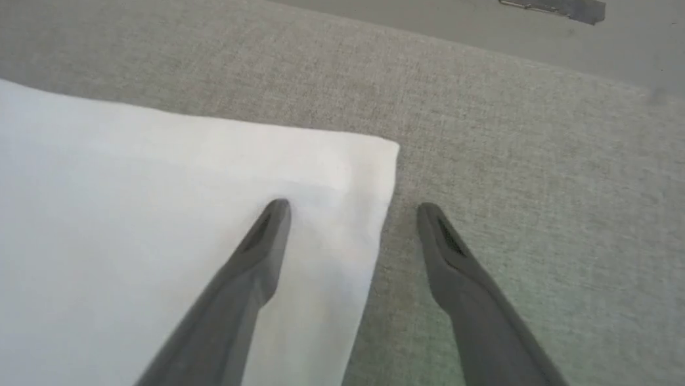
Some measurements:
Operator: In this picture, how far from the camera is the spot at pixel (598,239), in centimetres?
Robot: approximately 10.0 centimeters
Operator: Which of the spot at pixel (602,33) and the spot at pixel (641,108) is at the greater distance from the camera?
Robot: the spot at pixel (602,33)
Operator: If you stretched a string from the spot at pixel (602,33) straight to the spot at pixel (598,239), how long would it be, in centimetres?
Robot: approximately 62.2 centimeters
